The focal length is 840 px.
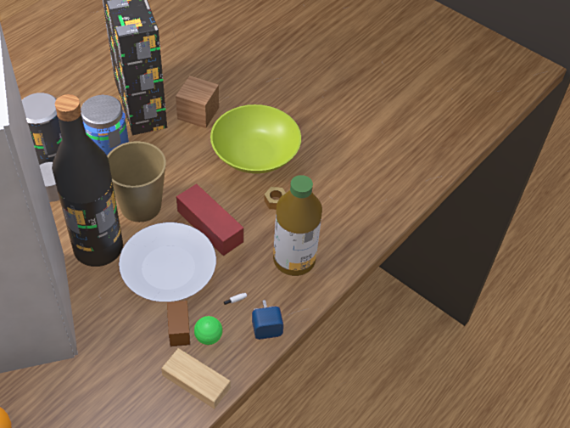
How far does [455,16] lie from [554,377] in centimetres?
104.1

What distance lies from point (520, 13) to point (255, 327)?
32.06 inches

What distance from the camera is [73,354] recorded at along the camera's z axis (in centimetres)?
113.7

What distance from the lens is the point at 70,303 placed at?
119.7 centimetres

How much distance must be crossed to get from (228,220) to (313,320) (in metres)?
0.20

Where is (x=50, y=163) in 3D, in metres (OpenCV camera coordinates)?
(-0.370, -0.080, 1.308)

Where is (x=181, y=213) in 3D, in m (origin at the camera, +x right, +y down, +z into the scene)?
(-0.161, -0.001, 1.300)

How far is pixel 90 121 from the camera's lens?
1261 mm

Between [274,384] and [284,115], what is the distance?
95.1 cm

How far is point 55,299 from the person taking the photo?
40.42 inches

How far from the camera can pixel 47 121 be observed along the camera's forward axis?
125.7 cm

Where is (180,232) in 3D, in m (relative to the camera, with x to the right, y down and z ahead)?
(-0.159, 0.028, 1.267)

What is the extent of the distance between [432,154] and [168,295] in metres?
0.51

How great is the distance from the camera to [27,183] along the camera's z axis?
874 millimetres

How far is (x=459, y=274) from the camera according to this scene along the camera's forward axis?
215.0 cm

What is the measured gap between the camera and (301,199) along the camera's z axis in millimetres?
1136

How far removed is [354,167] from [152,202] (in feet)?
1.13

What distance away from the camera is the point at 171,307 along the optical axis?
1.16 metres
